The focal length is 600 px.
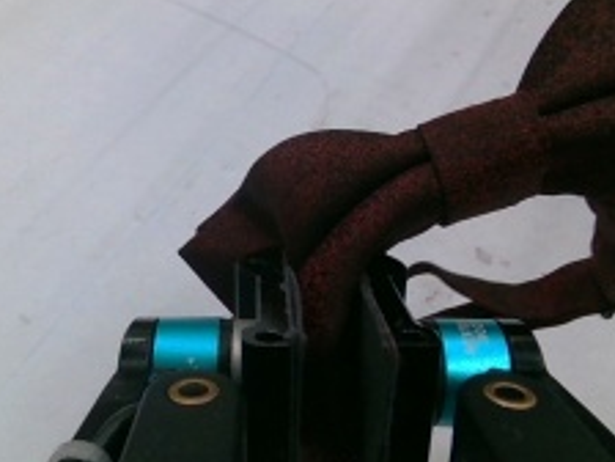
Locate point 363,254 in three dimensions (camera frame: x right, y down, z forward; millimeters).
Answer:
(8, 3, 86)

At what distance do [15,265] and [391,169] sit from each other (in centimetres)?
21.3

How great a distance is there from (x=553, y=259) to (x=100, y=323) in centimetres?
20.2

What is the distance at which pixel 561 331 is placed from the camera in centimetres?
26.1

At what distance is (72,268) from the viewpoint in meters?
0.249

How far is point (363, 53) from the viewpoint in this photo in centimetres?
33.6

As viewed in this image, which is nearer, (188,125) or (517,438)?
(517,438)

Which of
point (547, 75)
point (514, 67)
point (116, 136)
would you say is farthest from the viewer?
point (514, 67)

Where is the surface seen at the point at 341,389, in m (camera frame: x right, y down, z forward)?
(0.005, 0.024, 0.089)

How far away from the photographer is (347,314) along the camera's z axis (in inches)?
3.49

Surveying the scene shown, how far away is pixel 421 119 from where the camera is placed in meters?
0.315

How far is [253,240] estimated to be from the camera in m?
0.096

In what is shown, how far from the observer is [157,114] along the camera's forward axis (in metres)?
0.298

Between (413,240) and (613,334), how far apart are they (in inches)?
3.67

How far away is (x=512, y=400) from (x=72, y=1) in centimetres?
34.0

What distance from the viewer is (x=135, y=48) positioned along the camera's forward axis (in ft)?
1.050

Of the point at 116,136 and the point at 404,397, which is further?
the point at 116,136
